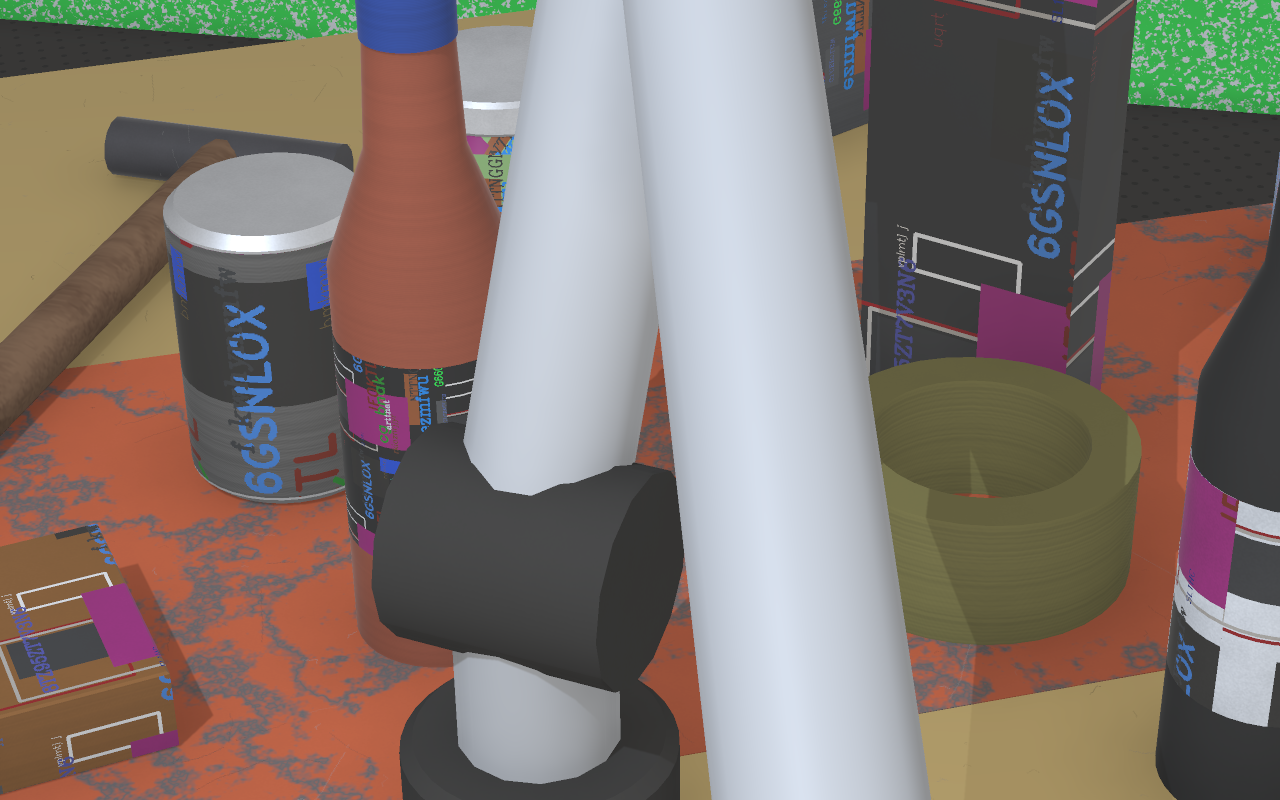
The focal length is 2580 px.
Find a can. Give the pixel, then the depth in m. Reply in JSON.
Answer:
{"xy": [259, 322], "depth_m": 0.898}

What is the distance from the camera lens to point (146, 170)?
1161 millimetres

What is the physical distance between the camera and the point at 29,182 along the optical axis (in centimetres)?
117.2

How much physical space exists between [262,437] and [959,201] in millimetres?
267

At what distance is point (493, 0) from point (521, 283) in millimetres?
2866

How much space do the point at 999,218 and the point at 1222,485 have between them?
0.22 metres

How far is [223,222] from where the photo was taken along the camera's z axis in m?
0.89

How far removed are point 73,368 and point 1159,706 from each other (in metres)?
0.45

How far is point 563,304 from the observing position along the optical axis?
0.70 meters

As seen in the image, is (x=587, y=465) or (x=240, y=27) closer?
(x=587, y=465)

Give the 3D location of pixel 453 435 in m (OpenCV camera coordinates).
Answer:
(-0.053, 0.010, 0.734)

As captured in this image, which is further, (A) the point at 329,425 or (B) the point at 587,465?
(A) the point at 329,425

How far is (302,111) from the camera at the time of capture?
1234 mm

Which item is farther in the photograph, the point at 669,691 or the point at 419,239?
the point at 669,691

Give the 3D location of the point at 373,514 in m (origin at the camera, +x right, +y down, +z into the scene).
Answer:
(-0.086, 0.037, 0.832)

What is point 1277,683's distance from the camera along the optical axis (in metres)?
0.75

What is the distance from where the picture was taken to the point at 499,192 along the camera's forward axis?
1.03m

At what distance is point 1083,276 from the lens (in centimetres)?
93.5
